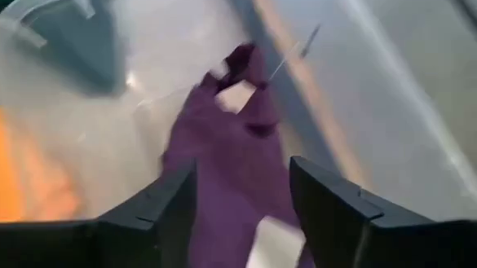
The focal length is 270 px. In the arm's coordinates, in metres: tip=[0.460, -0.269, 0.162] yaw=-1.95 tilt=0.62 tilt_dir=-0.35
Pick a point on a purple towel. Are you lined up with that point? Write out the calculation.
Purple towel: pixel (224, 154)
Spot straight below the gripper: (237, 179)
Error right in the image ≈ -0.009 m
Error up in the image ≈ 0.020 m
Image right, in the arm's axes = (cos(yaw), sin(yaw)) = (cos(-1.95), sin(-1.95)) = (-0.370, -0.929)
Image up, in the arm's axes = (-sin(yaw), cos(yaw)) = (0.929, -0.370)
Move = error right × image right + error up × image up = -0.009 × (-0.370, -0.929) + 0.020 × (0.929, -0.370) = (0.022, 0.001) m
Target = tip + move = (0.460, -0.269) + (0.022, 0.001) = (0.482, -0.268) m
Length of the move = √(0.022² + 0.001²) = 0.022 m
Lined up (within 0.02 m)? 0.022 ≥ 0.02, so no
